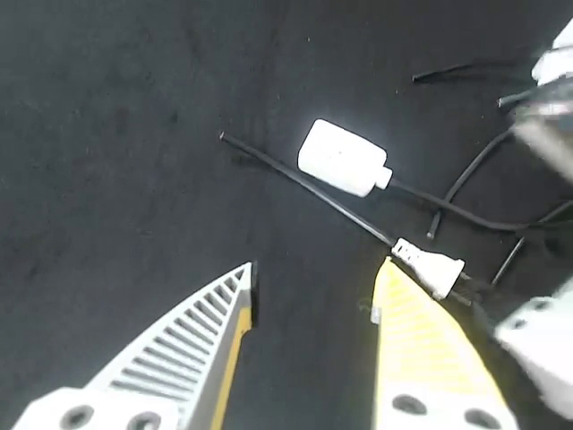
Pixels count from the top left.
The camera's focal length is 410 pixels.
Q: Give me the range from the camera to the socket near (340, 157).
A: 24.7 cm
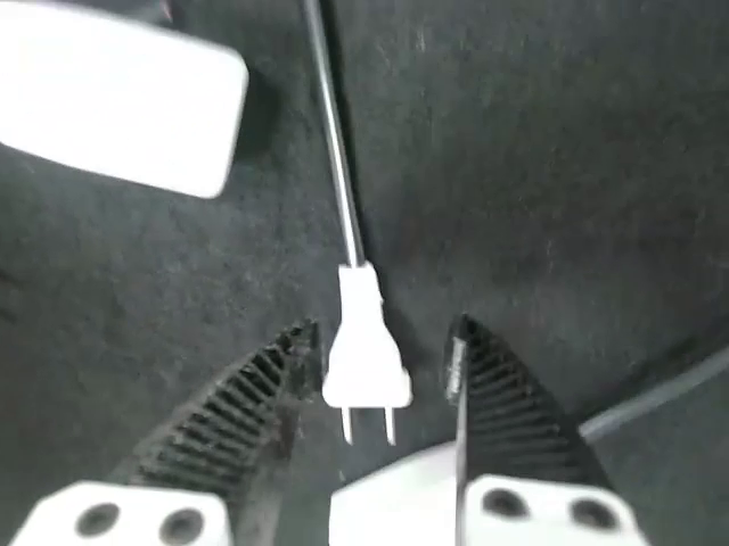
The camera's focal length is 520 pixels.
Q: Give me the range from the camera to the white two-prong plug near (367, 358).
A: 13.8 cm
